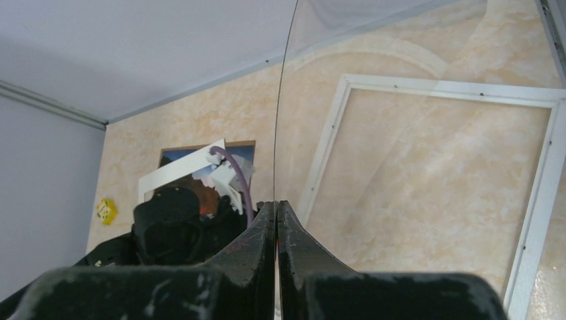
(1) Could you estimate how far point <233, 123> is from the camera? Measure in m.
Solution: about 0.726m
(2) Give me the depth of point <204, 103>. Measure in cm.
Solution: about 79.5cm
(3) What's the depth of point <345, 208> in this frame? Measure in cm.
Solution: about 54.0cm
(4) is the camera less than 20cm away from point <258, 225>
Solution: yes
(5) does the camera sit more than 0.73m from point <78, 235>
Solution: yes
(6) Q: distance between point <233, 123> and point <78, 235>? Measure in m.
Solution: about 0.620m
